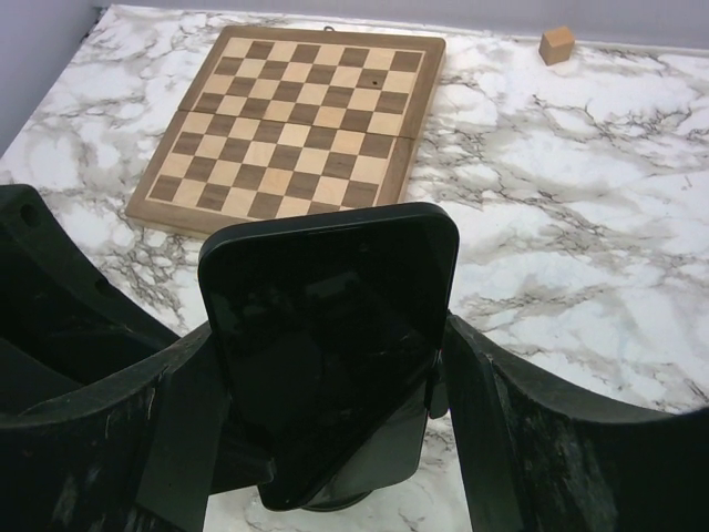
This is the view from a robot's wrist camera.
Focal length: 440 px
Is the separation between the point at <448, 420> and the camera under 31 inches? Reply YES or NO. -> YES
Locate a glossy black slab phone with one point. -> <327, 288>
